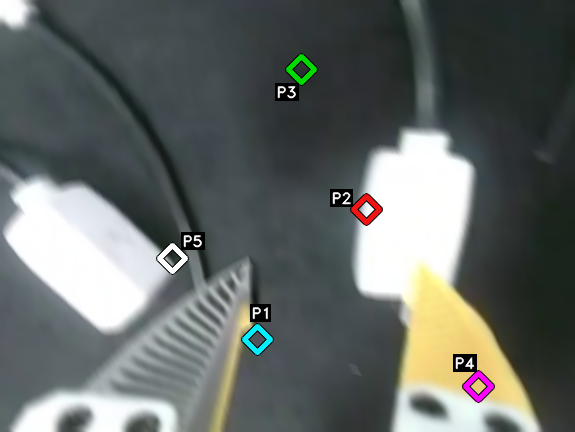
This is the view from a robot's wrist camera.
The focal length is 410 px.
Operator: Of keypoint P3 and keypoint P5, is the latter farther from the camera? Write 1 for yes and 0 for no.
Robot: 1
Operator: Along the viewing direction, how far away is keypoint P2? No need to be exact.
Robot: about 131mm
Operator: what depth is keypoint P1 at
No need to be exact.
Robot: about 170mm
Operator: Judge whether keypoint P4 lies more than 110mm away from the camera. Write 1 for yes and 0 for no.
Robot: 0
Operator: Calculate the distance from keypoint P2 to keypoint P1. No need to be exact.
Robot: about 75mm
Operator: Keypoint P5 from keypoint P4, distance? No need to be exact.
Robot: about 114mm
